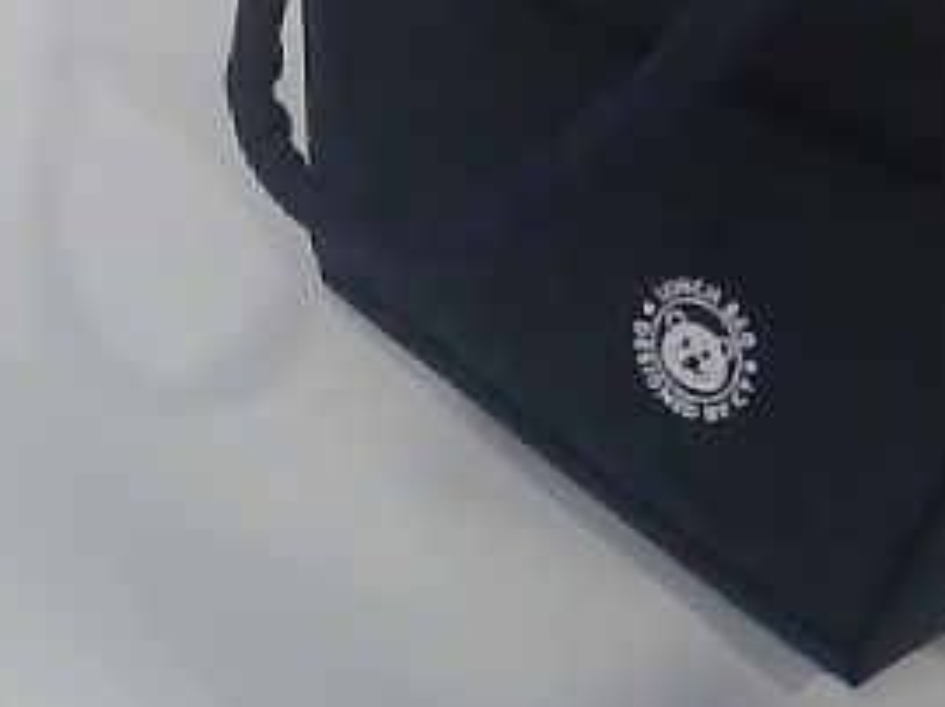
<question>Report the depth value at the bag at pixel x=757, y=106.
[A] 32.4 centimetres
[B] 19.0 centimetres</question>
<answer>A</answer>
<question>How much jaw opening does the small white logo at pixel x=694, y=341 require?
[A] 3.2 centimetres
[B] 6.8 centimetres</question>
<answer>A</answer>
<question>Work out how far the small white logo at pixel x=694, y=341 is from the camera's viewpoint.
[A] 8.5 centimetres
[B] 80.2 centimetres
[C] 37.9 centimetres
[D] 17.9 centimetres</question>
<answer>C</answer>
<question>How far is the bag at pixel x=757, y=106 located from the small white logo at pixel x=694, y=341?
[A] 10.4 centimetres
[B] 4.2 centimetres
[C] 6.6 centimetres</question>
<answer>C</answer>
